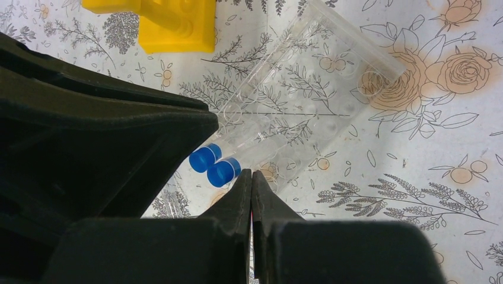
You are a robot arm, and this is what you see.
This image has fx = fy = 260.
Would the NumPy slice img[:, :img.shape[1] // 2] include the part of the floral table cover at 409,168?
No
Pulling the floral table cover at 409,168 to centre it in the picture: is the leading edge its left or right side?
Left
